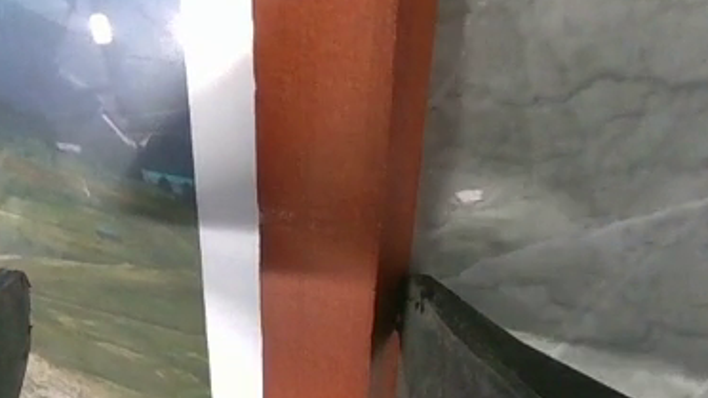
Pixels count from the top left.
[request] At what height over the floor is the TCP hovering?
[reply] 18 mm.
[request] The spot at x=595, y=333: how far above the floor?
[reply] 0 mm.
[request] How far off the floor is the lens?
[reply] 113 mm.
